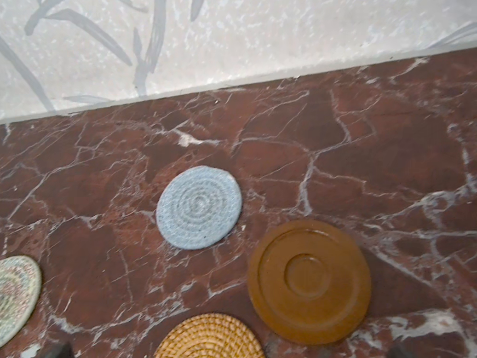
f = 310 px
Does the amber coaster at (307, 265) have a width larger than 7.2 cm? yes
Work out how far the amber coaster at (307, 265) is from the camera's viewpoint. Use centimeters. 29.2 cm
